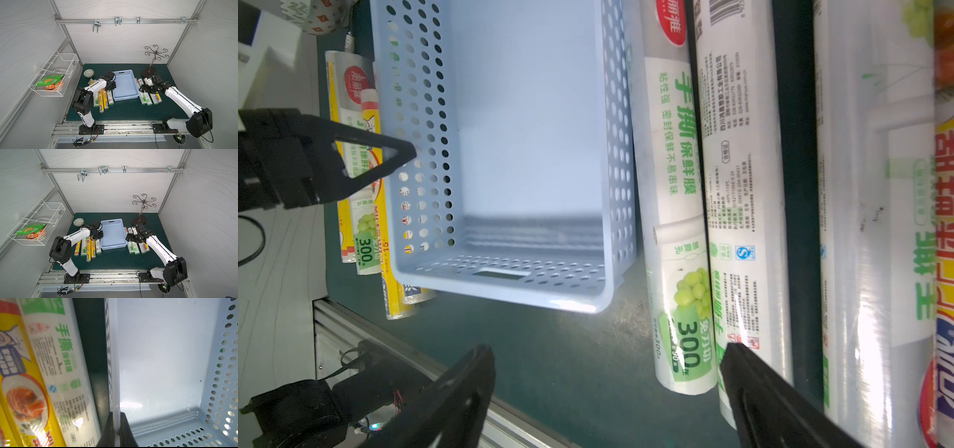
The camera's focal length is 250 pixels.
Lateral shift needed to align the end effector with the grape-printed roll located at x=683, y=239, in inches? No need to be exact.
Right 2 inches.
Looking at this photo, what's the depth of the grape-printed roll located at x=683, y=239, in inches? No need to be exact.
7 inches.
